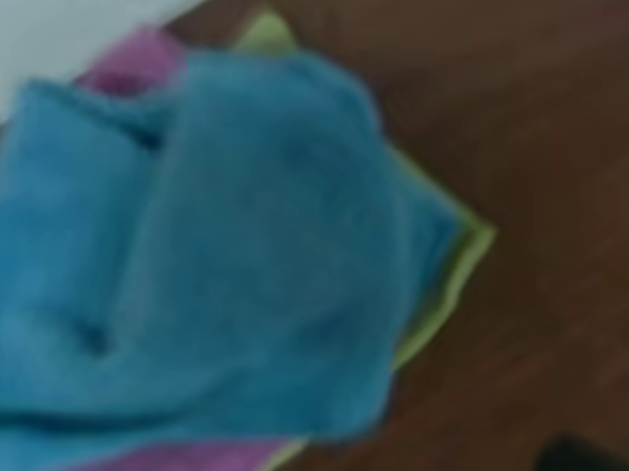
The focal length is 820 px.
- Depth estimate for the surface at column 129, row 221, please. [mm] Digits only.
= 269
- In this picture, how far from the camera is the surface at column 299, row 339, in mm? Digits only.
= 258
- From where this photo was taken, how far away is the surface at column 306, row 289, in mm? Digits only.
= 261
